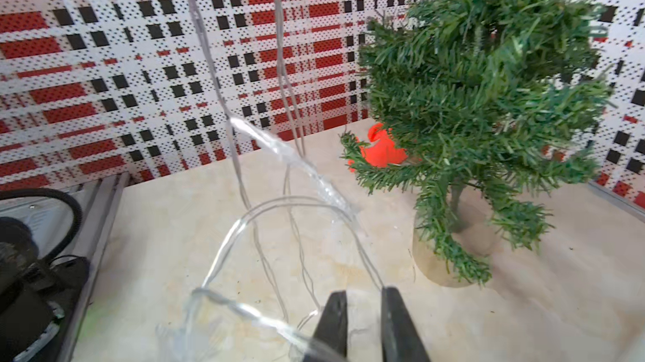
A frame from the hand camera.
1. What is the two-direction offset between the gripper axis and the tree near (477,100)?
right by 8.8 cm, then up by 2.5 cm
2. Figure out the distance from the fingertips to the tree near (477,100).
17.5 cm
